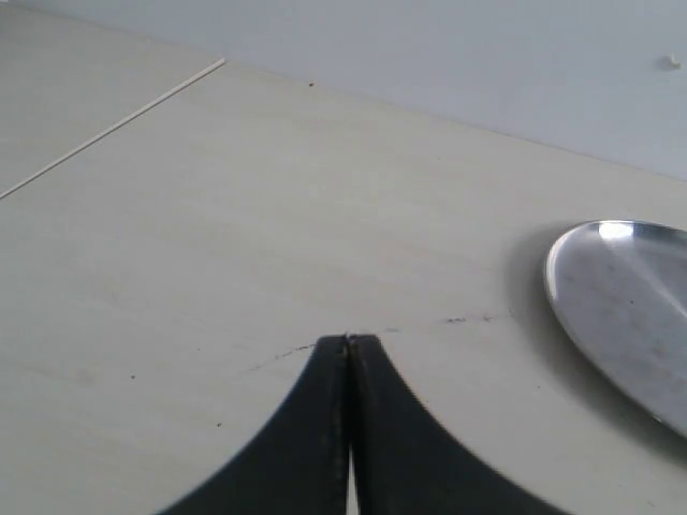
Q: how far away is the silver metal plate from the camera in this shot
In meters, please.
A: 0.434
